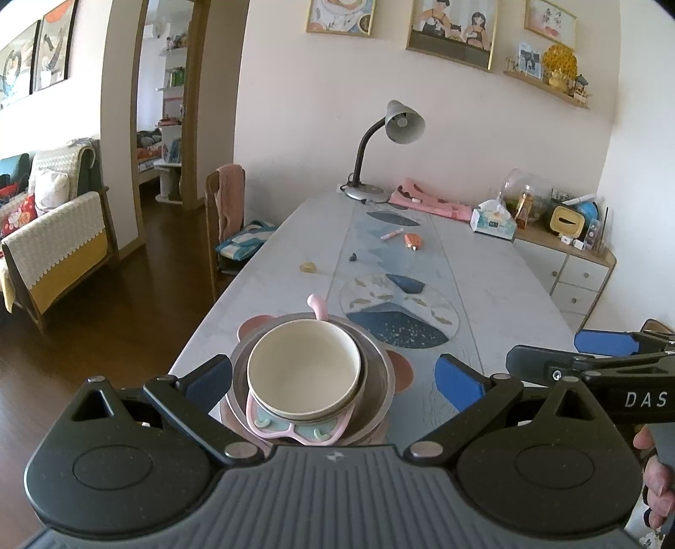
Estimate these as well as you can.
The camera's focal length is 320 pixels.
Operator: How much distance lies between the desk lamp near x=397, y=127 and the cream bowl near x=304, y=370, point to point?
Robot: Somewhere around 38.1 in.
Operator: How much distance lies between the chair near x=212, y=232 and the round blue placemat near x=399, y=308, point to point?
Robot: Somewhere around 35.1 in.
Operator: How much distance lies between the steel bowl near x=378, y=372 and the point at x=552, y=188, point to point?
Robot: Somewhere around 57.9 in.
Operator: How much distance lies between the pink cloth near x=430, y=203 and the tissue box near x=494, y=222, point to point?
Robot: Somewhere around 12.9 in.
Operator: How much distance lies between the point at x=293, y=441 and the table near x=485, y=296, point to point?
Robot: Somewhere around 23.7 in.
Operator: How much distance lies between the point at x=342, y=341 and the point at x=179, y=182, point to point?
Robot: Somewhere around 132.8 in.
